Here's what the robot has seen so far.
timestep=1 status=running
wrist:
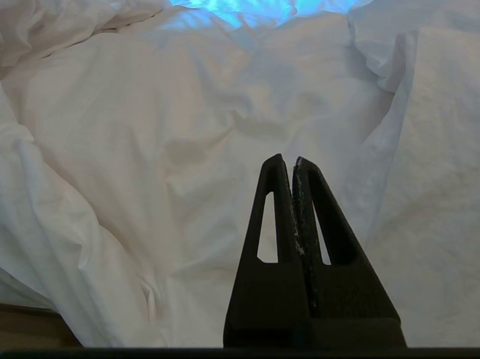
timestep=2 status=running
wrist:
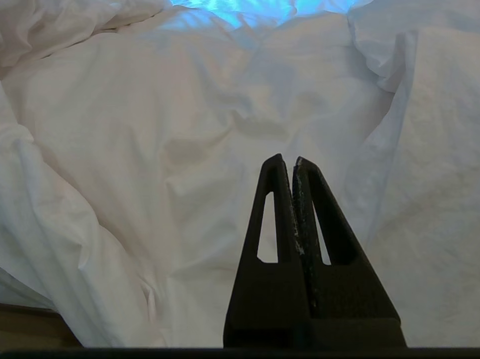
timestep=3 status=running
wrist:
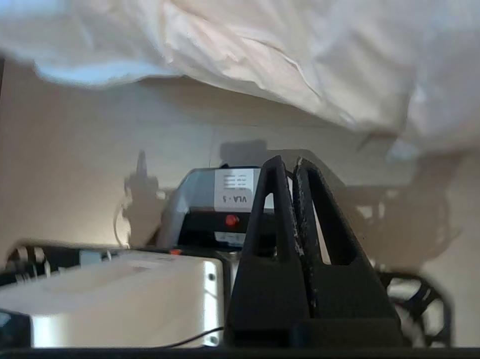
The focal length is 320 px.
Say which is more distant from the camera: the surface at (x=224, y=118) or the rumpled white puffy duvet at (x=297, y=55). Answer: the surface at (x=224, y=118)
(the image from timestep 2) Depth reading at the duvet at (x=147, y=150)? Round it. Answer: 31 centimetres
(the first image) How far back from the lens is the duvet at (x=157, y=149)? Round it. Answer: 31 centimetres
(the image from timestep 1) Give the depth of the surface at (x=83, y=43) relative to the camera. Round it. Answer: 47 centimetres
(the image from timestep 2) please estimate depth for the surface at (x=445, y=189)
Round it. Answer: 19 centimetres
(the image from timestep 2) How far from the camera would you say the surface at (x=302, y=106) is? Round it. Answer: 31 centimetres
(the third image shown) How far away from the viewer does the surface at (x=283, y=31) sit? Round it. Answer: 42 centimetres
